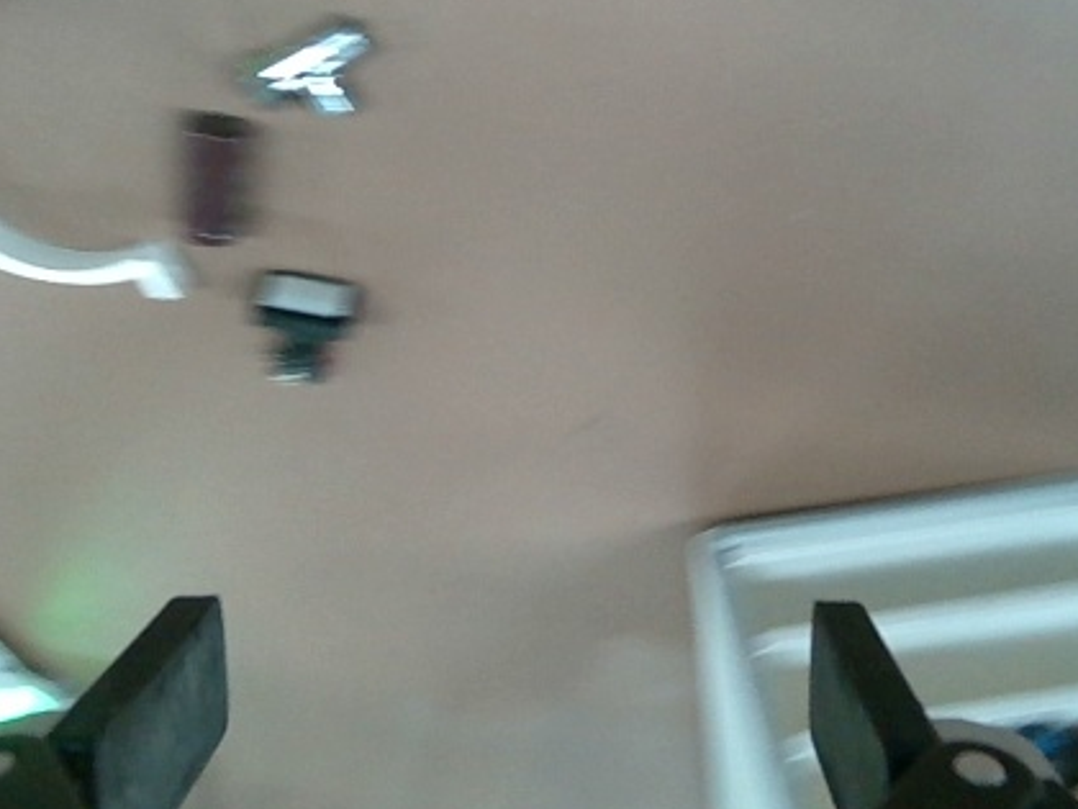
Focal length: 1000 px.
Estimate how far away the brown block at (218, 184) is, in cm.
49.6
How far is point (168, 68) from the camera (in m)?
0.475
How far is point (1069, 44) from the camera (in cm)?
49.7
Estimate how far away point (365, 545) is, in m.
0.634
